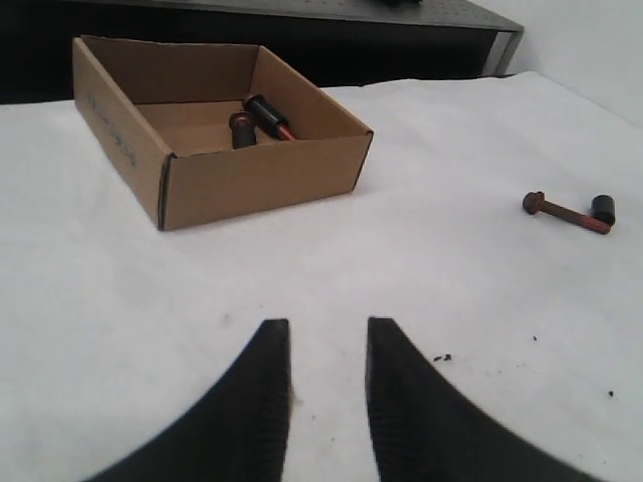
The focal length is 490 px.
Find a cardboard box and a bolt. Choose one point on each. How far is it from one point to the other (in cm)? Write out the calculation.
Cardboard box: at (157, 102), depth ≈ 39.4 cm
Bolt: at (534, 203), depth ≈ 40.3 cm
Difference in the image plane ≈ 31.2 cm
Depth difference = 40.3 - 39.4 = 0.9 cm
Distance = √(difference in the image plane² + depth difference²) = √(31.2² + 0.9²) = 31.2 cm
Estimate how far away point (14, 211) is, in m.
0.264
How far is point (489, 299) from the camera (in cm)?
30.5
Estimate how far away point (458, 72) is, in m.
0.742
